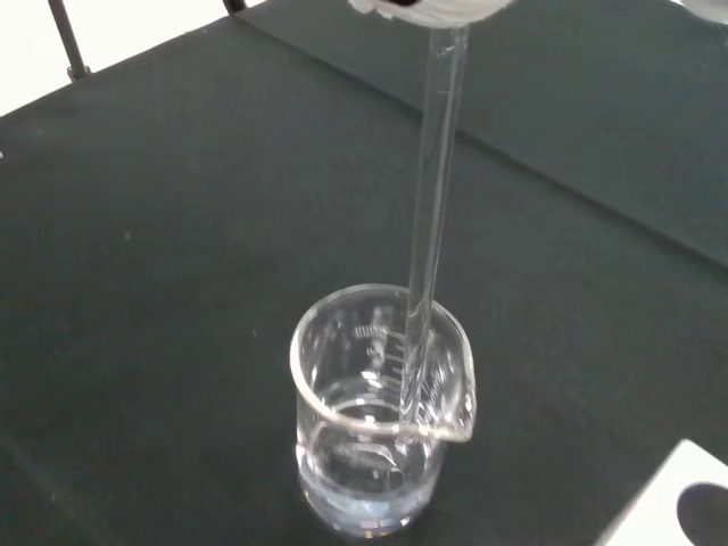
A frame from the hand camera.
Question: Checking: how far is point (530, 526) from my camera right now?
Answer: 31.5 cm

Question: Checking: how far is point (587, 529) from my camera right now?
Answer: 31.6 cm

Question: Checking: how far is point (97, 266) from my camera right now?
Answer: 40.5 cm

